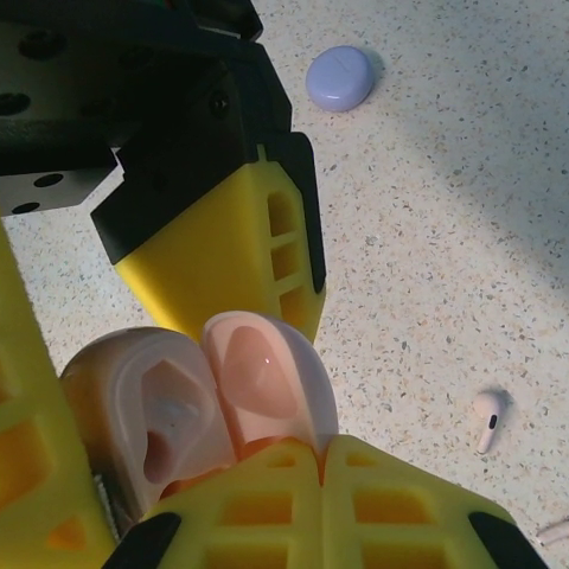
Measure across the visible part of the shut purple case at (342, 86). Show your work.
Actual size ~ 4.8 cm
Opposite edges: (342, 45), (342, 112)
Size in pixels = 112 - 45 = 67 px
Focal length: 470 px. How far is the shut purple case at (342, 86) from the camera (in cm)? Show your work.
Depth = focal length * actual size / size in pixels = 470 * 4.8 / 67 = 33.7 cm
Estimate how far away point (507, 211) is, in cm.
28.5
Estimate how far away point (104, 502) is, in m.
0.07
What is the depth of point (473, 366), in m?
0.27
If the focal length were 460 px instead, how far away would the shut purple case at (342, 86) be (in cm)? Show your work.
Depth = focal length * actual size / size in pixels = 460 * 4.8 / 67 = 33.0 cm
